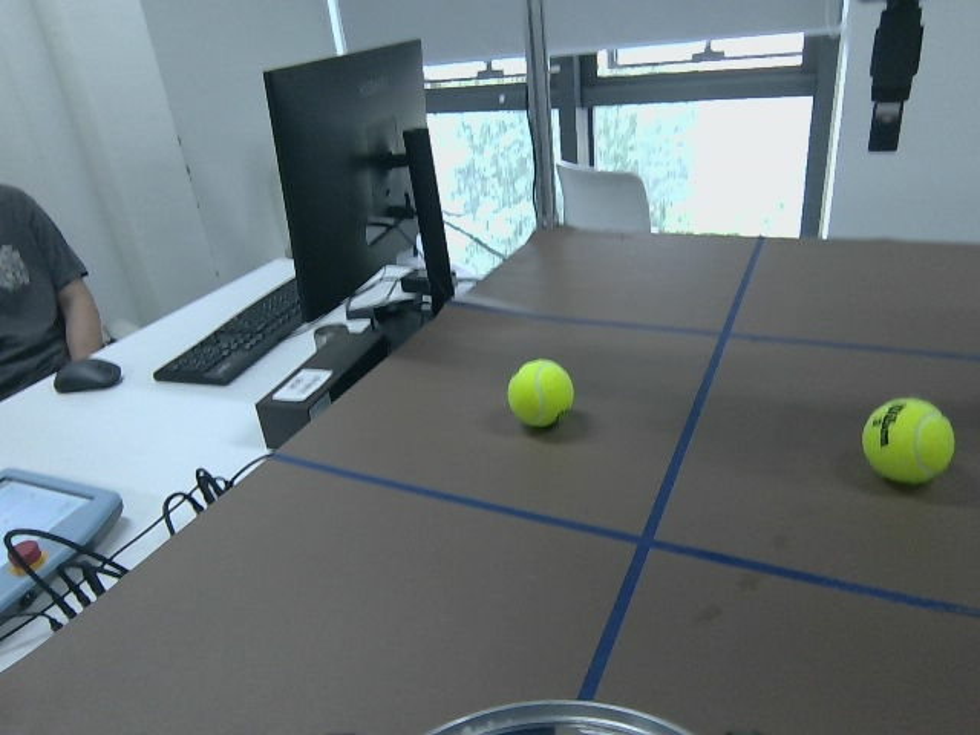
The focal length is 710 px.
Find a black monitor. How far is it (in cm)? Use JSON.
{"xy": [345, 114], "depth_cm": 99.9}
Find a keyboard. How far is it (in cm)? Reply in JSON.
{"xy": [236, 345], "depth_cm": 121.9}
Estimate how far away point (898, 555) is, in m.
0.538
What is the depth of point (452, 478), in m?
0.679
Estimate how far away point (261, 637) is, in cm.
52.6
